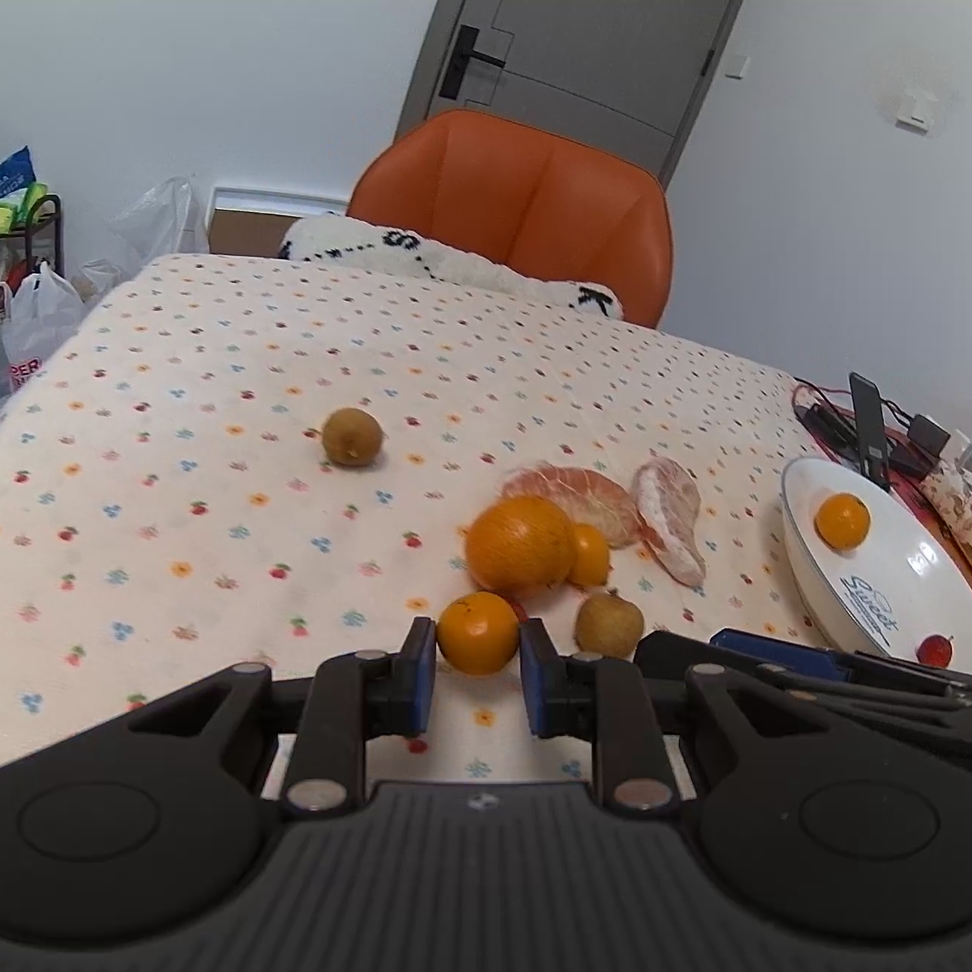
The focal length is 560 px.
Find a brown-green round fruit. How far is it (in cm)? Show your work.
Position in the image: (352, 437)
Opposite edges: (322, 430), (380, 445)
Span in the image = √((380 − 322)² + (445 − 430)²) = 60 px
True span ≈ 2.7 cm
Distance = focal length × true span / span in the image = 560 × 2.7 / 60 = 25.2 cm
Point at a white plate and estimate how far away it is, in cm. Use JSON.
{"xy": [892, 592], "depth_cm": 30.5}
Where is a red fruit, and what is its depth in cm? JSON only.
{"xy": [934, 653], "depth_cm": 24.6}
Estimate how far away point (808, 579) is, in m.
0.25
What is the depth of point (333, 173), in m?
1.37
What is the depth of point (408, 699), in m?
0.10
